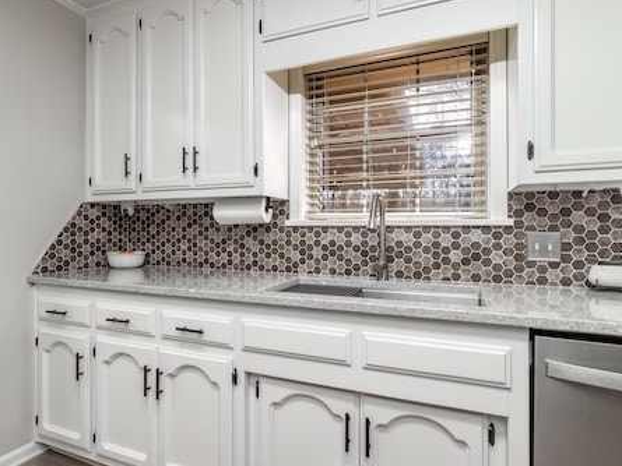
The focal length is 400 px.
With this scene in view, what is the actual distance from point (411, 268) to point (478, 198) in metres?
0.44

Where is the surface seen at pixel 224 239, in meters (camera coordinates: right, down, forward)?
(-0.51, 0.04, 2.32)

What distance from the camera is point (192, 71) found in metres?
2.00

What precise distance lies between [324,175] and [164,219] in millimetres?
1084

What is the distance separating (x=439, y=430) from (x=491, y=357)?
0.30 metres

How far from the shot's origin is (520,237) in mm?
1769

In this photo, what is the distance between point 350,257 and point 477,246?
58 cm

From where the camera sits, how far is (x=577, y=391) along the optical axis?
1144 millimetres

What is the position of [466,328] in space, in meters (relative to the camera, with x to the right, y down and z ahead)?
(0.47, 0.29, 1.26)

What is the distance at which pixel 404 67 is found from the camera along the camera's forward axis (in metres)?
1.99

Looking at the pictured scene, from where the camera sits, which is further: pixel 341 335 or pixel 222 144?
pixel 222 144

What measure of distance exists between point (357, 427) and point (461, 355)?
17.7 inches

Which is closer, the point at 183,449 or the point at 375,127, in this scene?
the point at 183,449

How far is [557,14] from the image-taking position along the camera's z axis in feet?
4.62

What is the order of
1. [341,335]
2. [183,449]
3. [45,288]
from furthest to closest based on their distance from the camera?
[45,288], [183,449], [341,335]

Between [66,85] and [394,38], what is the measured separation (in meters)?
1.84

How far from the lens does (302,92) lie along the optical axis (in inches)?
84.5

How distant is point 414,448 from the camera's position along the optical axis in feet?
4.39

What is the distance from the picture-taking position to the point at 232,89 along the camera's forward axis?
1.91 m

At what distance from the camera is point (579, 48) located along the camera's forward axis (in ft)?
4.56

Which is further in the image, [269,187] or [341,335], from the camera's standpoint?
[269,187]

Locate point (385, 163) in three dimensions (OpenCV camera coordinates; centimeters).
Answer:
(37, -35, 206)

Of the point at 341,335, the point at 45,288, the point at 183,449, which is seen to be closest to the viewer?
the point at 341,335
